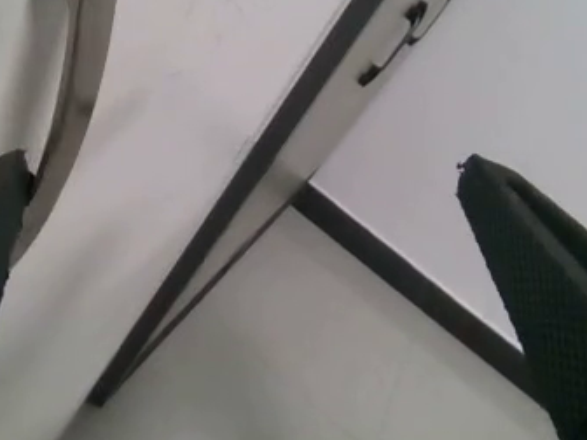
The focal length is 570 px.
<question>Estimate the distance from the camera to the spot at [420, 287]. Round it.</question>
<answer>About 129 cm.</answer>
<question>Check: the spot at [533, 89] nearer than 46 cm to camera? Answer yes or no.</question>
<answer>No.</answer>
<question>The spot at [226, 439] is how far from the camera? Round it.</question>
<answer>About 85 cm.</answer>
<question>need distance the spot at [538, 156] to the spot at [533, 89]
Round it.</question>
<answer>About 12 cm.</answer>
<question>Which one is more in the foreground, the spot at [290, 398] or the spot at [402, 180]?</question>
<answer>The spot at [290, 398].</answer>
